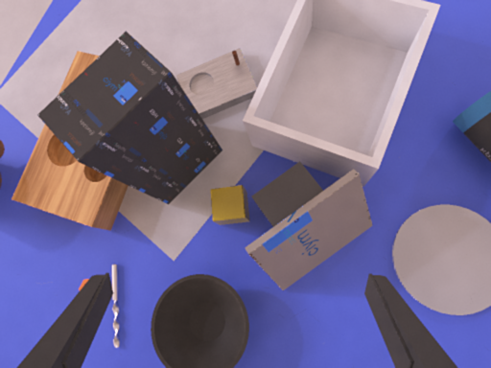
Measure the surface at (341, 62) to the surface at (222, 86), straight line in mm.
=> 136 millimeters
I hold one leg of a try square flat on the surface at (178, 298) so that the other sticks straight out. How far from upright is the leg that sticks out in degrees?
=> 49°
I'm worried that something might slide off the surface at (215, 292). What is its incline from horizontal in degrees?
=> 46°
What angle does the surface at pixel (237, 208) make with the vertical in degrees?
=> 90°
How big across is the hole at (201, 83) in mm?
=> 29 millimeters
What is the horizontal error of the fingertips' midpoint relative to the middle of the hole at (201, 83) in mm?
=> 223 millimeters
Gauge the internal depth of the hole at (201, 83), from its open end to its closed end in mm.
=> 5 millimeters
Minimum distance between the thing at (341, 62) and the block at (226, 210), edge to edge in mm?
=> 49 millimeters
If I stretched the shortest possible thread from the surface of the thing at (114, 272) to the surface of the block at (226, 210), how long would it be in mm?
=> 117 millimeters
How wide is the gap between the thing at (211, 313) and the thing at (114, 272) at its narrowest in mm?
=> 54 millimeters
